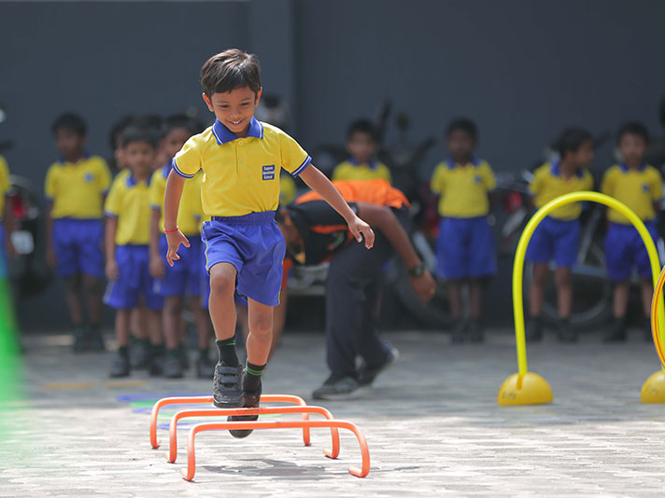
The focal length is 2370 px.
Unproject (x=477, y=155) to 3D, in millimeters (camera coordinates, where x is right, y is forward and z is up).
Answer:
(1368, 22362, 884)

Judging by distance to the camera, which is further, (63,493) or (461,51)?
(461,51)

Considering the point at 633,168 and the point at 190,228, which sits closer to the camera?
the point at 190,228

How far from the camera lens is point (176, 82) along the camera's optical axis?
2248 cm

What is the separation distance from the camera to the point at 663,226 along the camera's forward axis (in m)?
19.9

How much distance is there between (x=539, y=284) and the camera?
760 inches

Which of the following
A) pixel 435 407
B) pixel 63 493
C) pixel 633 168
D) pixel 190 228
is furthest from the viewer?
pixel 633 168

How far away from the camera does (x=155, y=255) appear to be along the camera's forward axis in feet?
48.6

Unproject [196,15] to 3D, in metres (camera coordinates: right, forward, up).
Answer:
(-1.29, 22.58, 2.23)

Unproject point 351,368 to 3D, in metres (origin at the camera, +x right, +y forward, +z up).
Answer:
(0.10, 12.95, -0.65)

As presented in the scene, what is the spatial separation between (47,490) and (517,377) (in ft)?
15.5

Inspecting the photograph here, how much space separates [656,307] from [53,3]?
44.8ft

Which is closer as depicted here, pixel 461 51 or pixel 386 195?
pixel 386 195

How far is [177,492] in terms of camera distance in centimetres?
760

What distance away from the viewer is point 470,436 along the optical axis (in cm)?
1000

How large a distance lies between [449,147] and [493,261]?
1.12m

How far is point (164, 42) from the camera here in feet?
74.0

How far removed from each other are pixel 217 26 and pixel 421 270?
10.6 metres

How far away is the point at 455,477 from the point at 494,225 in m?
14.1

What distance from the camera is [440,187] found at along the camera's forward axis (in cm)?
1981

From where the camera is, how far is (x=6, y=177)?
60.6ft

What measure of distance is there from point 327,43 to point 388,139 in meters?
1.11

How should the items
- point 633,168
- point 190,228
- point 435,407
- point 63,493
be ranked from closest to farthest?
1. point 63,493
2. point 435,407
3. point 190,228
4. point 633,168
